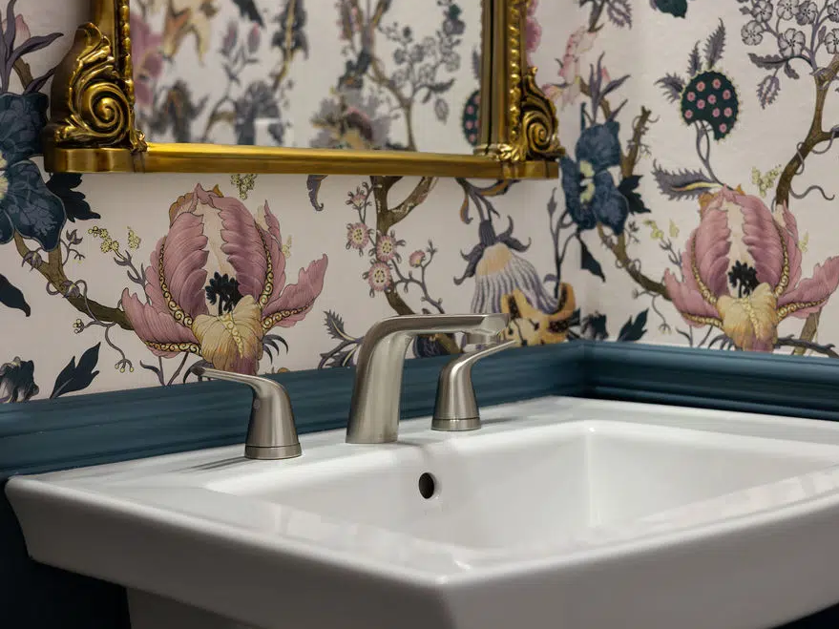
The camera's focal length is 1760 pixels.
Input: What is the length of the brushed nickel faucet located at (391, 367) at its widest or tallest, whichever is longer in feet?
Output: 0.5
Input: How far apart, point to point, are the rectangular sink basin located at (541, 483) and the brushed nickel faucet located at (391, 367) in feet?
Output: 0.6
